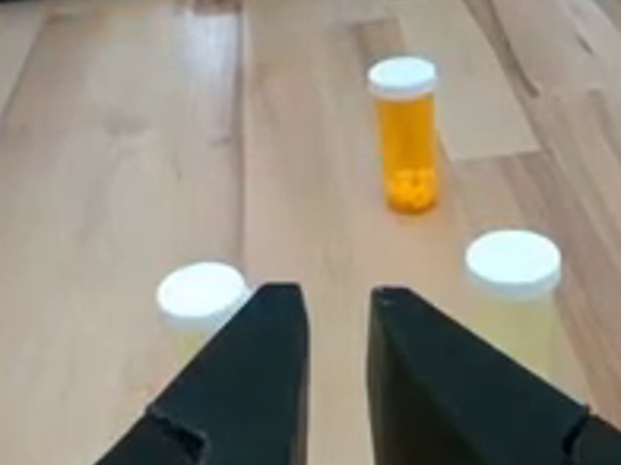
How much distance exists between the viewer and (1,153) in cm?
52.4

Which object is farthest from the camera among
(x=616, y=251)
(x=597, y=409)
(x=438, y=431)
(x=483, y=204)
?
(x=483, y=204)

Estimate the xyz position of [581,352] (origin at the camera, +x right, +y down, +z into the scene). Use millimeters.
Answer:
(90, 39, 352)

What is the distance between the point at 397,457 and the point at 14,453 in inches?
10.79

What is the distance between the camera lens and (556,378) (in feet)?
1.125

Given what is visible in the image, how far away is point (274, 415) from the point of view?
0.250 ft

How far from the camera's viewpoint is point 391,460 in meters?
0.098

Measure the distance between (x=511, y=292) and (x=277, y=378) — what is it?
8.41 inches

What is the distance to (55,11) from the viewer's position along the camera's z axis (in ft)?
2.270

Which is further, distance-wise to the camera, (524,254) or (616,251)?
(616,251)

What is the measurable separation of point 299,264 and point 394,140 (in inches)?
2.49

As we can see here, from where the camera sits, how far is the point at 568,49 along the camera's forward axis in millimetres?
542

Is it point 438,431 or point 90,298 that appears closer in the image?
point 438,431

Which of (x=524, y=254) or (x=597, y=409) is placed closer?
(x=524, y=254)

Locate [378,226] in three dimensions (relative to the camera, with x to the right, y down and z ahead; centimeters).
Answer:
(2.7, -0.3, 42.9)

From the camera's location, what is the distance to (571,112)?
0.488 meters

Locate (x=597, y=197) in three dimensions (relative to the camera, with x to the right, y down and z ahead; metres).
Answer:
(0.117, -0.015, 0.428)

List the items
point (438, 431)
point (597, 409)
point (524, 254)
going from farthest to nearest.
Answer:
1. point (597, 409)
2. point (524, 254)
3. point (438, 431)

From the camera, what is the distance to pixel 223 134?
0.512 metres

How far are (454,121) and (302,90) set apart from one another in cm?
8.9

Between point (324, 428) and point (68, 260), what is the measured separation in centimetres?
15.4

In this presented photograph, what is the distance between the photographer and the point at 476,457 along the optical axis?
0.074m

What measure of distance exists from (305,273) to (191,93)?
0.607 feet
